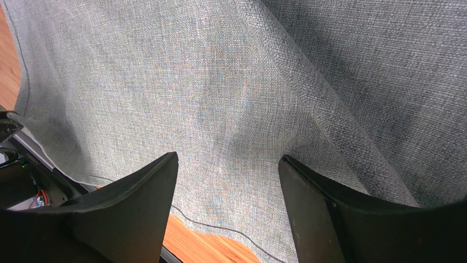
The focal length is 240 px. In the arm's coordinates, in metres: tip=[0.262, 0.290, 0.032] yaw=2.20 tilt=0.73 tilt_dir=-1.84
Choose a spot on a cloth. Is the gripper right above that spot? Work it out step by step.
Cloth: pixel (234, 82)
Going straight down, the gripper lands at: (243, 147)
Gap right in the image ≈ -0.006 m
Gap up in the image ≈ 0.044 m
Image right, in the arm's axes = (cos(yaw), sin(yaw)) = (cos(2.20), sin(2.20)) = (-0.589, 0.808)
Image up, in the arm's axes = (-sin(yaw), cos(yaw)) = (-0.808, -0.589)
Move = gap right * image right + gap up * image up = -0.006 * (-0.589, 0.808) + 0.044 * (-0.808, -0.589) = (-0.032, -0.031) m
New position = tip + move = (0.262, 0.290) + (-0.032, -0.031) = (0.230, 0.259) m
Length of the move = sqrt((-0.032)^2 + (-0.031)^2) = 0.045 m
Lined up (within 0.02 m)? 0.045 >= 0.02, so no
